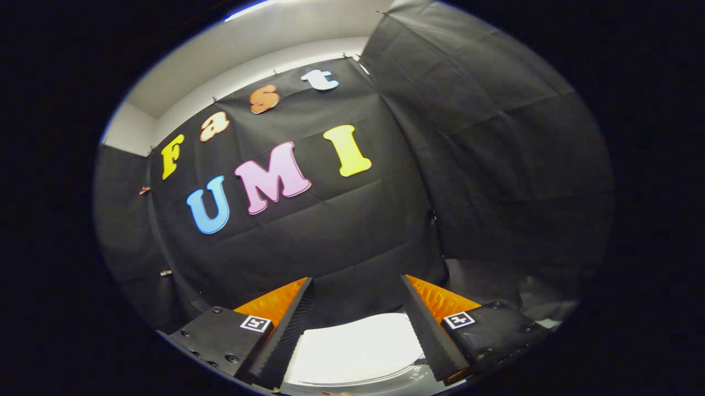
- How far away from the viewer does the point at [298, 271] sit?
- In camera coordinates, the point at [298, 271] has a depth of 0.770 m.
- Along the viewing direction, how far away is the point at [426, 86]?
- The range from the camera to the point at [426, 86] is 0.562 m.
- Estimate the distance between the camera and the point at [335, 237].
- The camera is separated from the point at [335, 237] by 0.795 m.
- How far off is the point at [426, 86] from the point at [239, 255]?
- The segment joining the point at [239, 255] and the point at [426, 86] has a length of 1.265 m.
- Less than 0.4 m between the lens and the point at [394, 223]?
- No
